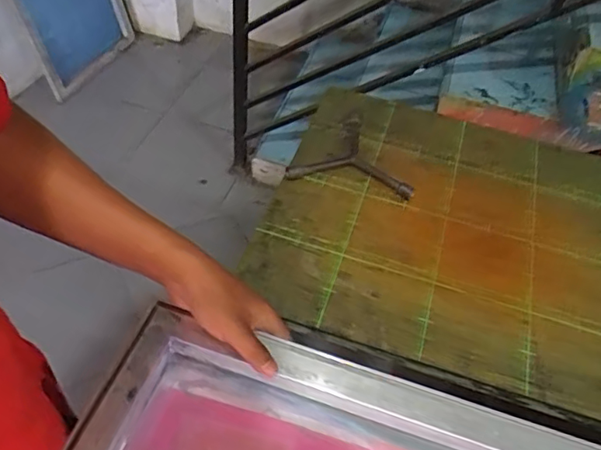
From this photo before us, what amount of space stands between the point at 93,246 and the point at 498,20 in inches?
61.85

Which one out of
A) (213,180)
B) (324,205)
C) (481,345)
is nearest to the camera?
(481,345)

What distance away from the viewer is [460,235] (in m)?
0.639

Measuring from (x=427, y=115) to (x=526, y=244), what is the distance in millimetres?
248

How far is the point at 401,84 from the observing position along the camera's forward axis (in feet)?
5.722

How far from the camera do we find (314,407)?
484mm

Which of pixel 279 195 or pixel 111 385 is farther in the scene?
pixel 279 195

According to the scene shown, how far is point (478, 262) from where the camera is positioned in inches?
23.98

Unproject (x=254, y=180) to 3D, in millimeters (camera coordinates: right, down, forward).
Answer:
(-159, -154, 1877)

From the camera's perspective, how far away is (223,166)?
1909 millimetres

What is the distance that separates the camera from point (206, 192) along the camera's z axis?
6.340 ft

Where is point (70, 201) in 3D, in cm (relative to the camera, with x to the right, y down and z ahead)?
(-19.0, -2.0, 45.0)

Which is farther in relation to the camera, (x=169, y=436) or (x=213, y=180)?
(x=213, y=180)

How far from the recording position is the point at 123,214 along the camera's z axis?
465 millimetres

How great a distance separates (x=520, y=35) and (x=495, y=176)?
3.205 feet

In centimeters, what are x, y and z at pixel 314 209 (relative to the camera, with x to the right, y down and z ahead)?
(1.7, -1.9, 64.6)

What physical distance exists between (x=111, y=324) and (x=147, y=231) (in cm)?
116.7

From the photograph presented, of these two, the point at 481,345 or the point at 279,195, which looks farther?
the point at 279,195

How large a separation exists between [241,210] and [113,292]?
1.698 feet

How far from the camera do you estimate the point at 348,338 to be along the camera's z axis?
53.5 centimetres

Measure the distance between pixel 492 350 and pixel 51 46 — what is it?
204.2 centimetres

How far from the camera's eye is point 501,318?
0.564 meters

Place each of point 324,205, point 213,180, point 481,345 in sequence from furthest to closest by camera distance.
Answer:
point 213,180, point 324,205, point 481,345
